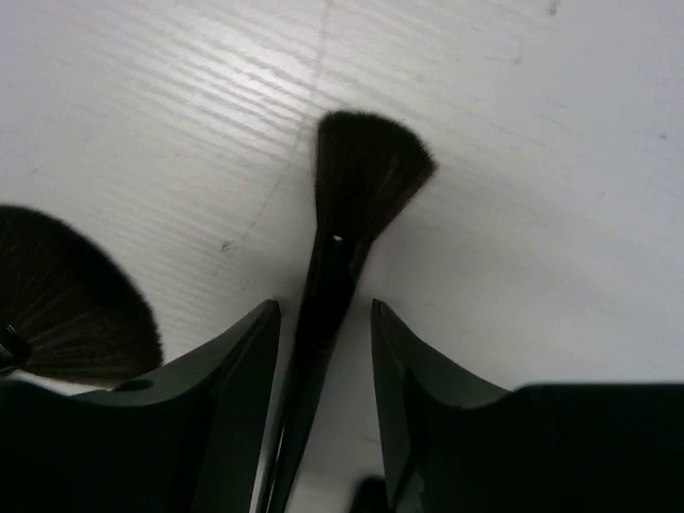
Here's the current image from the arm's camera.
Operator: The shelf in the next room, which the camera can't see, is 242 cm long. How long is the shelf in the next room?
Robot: The shelf in the next room is 242 cm long.
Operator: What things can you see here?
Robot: There is a dark brush in the middle, a wide fan-shaped brush head on the left, two black gripper fingers, a small dark tip at the bottom and a pale, scuffed surface.
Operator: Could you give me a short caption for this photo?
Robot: A dark-handled brush lies on a pale, marked surface between two black gripper fingers.
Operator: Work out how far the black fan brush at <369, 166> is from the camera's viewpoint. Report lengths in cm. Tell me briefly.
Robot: The distance from the camera to the black fan brush at <369, 166> is 13.3 centimeters.
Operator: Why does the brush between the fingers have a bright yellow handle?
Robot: Its handle isn't yellow; it is black.
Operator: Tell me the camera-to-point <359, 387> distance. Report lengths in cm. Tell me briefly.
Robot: The z-distance from the camera to point <359, 387> is 15.8 centimeters.
